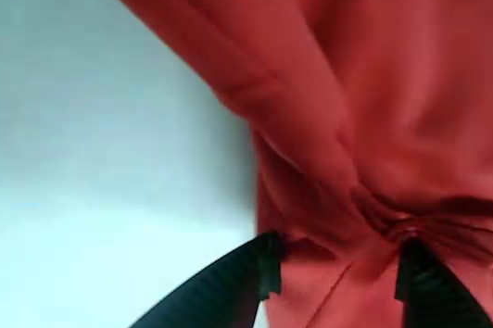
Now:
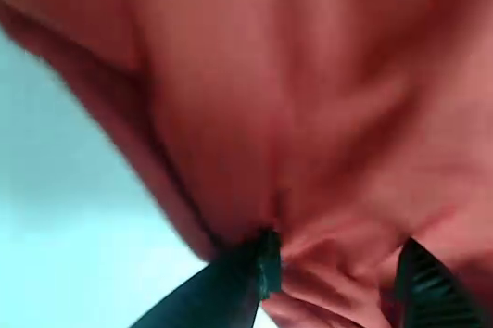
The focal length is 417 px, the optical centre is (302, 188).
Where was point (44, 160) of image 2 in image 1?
out of view
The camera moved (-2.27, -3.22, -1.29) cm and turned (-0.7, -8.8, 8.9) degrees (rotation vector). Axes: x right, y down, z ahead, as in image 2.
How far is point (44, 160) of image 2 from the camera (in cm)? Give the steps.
Same point in image 1: out of view, so can't triangulate
Estimated depth ≈ 11.9 cm
